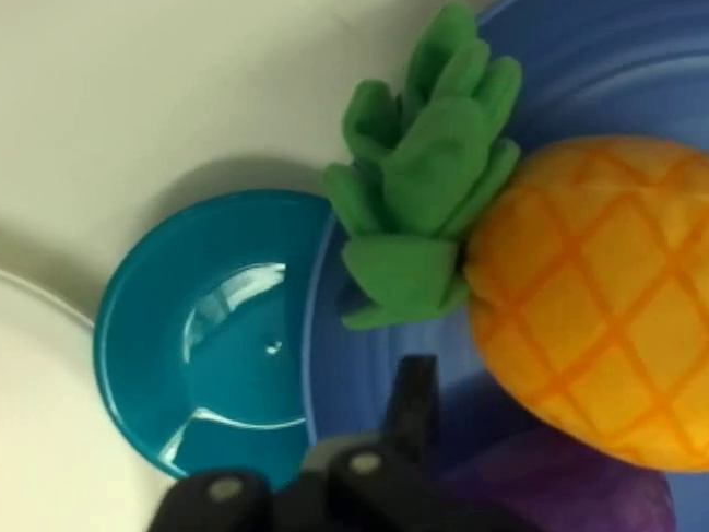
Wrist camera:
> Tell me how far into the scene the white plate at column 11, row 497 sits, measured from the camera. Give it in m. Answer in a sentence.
In camera coordinates, the white plate at column 11, row 497 has a depth of 0.285 meters.
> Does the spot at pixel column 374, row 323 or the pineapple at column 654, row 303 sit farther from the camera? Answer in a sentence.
Between the spot at pixel column 374, row 323 and the pineapple at column 654, row 303, the object deeper in the scene is the spot at pixel column 374, row 323.
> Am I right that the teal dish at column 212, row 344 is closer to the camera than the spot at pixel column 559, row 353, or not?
No.
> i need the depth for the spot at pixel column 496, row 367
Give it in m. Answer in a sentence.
The distance between the lens and the spot at pixel column 496, row 367 is 0.188 meters.
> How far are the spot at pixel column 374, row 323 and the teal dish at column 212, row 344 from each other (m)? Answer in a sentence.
Going straight from the spot at pixel column 374, row 323 to the teal dish at column 212, row 344 covers 0.062 meters.
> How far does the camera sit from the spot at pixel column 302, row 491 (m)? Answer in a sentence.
The spot at pixel column 302, row 491 appears at a camera distance of 0.119 meters.
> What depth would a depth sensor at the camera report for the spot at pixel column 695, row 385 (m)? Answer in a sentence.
From the lens, the spot at pixel column 695, row 385 is about 0.165 meters away.
